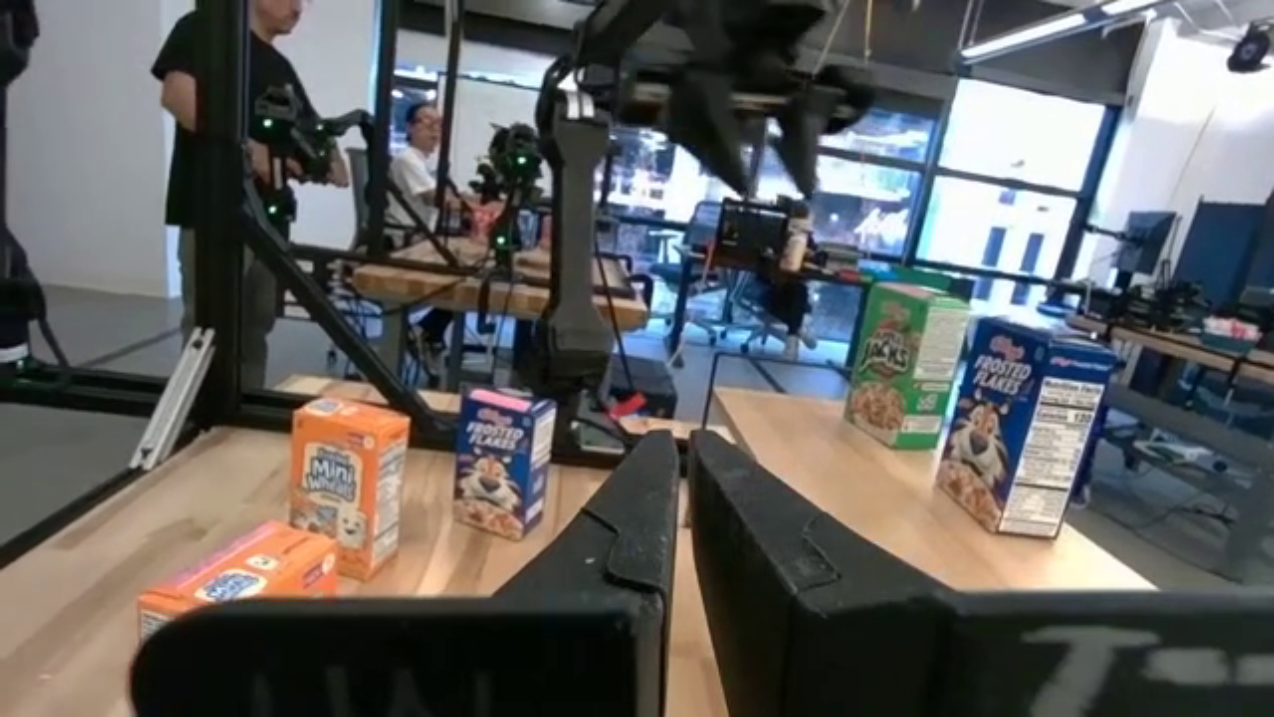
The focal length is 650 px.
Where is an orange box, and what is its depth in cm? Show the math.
Location: (347, 431)
Opposite edges: (338, 552), (353, 404)
Size in the image = sqrt((353 - 338)^2 + (552 - 404)^2) = 149 px
True size ≈ 11.4 cm
Distance = focal length * true size / size in the image = 650 * 11.4 / 149 = 49.7 cm
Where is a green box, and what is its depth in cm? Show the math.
Location: (908, 341)
Opposite edges: (884, 440), (924, 288)
Size in the image = sqrt((924 - 884)^2 + (440 - 288)^2) = 157 px
True size ≈ 12.5 cm
Distance = focal length * true size / size in the image = 650 * 12.5 / 157 = 51.8 cm
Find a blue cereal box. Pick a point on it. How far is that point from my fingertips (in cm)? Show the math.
Where the fingertips would meet: at (696, 465), depth ≈ 10.9 cm
Blue cereal box: at (1038, 371), depth ≈ 36.4 cm
Forward = object depth - fingertip depth = 36.4 - 10.9 = 25.5 cm
Right of the fingertips ≈ 21.9 cm
Down from the fingertips ≈ -0.9 cm
Straight-line distance = sqrt(forward^2 + right^2 + down^2) = sqrt(25.5^2 + 21.9^2 + (-0.9)^2) = 33.6 cm
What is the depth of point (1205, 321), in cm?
314.9
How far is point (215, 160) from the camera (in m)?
0.636
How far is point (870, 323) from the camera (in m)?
0.565
